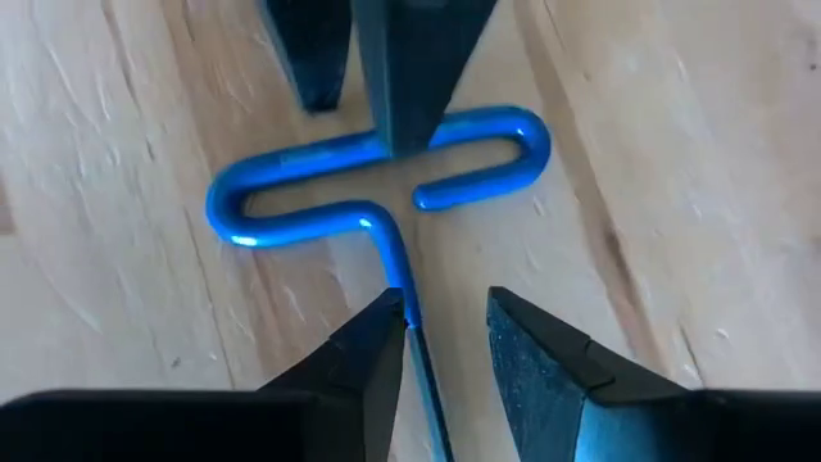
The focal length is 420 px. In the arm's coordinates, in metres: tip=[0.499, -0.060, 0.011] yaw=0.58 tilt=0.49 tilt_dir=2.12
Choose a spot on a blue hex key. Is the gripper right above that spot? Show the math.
Blue hex key: pixel (263, 172)
Spot straight below the gripper: (446, 305)
Offset right in the image ≈ -0.054 m
Offset up in the image ≈ 0.039 m
Image right, in the arm's axes = (cos(yaw), sin(yaw)) = (cos(0.58), sin(0.58)) = (0.836, 0.548)
Image up, in the arm's axes = (-sin(yaw), cos(yaw)) = (-0.548, 0.836)
Move = offset right · image right + offset up · image up = -0.054 · (0.836, 0.548) + 0.039 · (-0.548, 0.836) = (-0.067, 0.003) m
Goal = tip + move = (0.499, -0.060) + (-0.067, 0.003) = (0.432, -0.057) m
Length of the move = √((-0.067)² + 0.003²) = 0.067 m
Lined up (within 0.02 m)? 0.067 ≥ 0.02, so no
